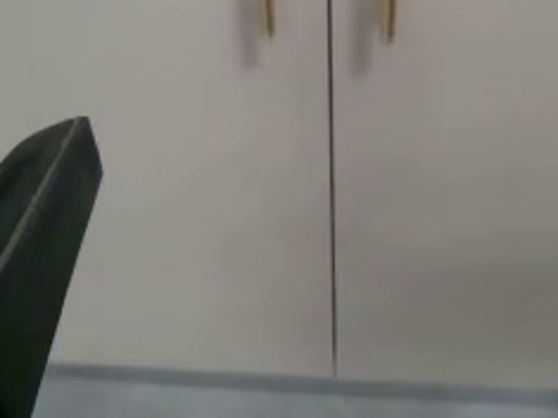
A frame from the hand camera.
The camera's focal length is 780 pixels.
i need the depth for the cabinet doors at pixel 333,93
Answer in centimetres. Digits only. 54.9
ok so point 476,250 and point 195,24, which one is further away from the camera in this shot point 476,250
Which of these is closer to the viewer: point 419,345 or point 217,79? point 217,79
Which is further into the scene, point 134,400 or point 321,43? point 134,400
